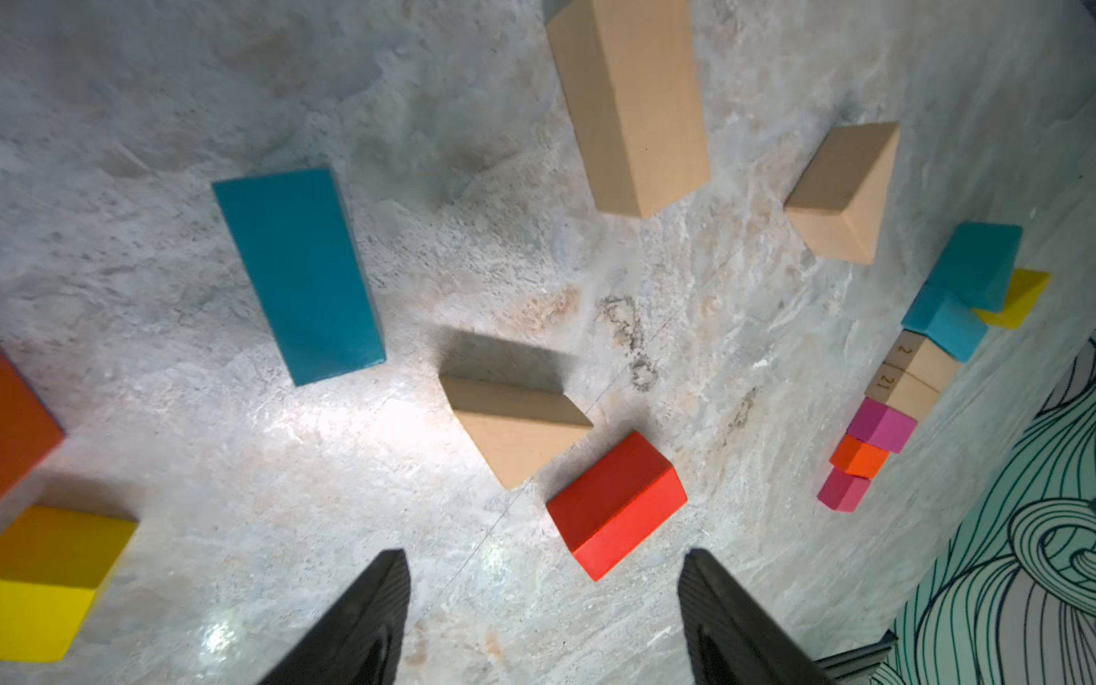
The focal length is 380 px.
If the photo were rotated 180 degrees, would the teal block at <283, 212> be to the left or right of the red block at <625, 495>? right
Moving the teal block at <283, 212> and the red block at <625, 495> only sideways so that one eclipses the other as seen from the camera, which does the eclipsing, the teal block at <283, 212> or the red block at <625, 495>? the teal block
Using a depth slice that isolates whichever of the teal block at <283, 212> and the red block at <625, 495> is nearer, would the slice contain the red block at <625, 495>? no
Passing an item from the spot of the red block at <625, 495> to the spot of the teal block at <283, 212>, which image direction does it move: left or right? left
